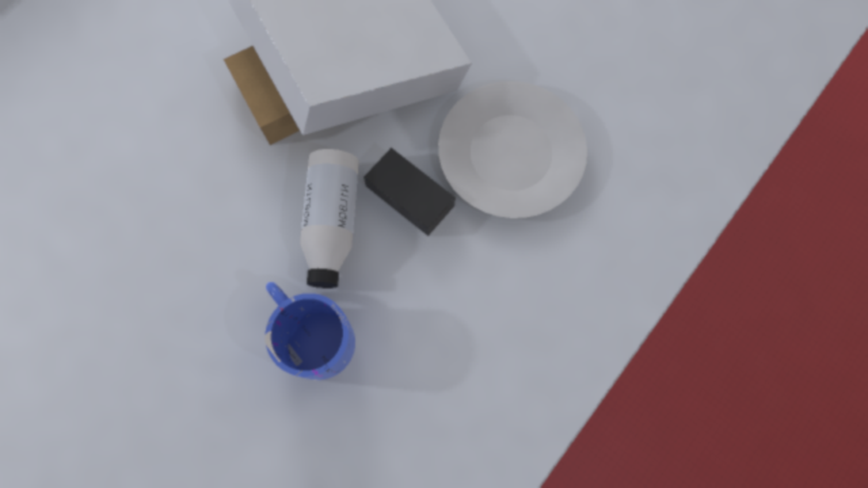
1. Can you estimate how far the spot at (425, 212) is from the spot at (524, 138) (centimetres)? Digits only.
14
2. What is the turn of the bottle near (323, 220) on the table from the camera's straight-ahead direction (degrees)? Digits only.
1
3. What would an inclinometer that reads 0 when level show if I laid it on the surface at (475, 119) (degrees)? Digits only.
25
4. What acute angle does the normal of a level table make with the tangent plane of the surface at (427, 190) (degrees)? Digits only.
90
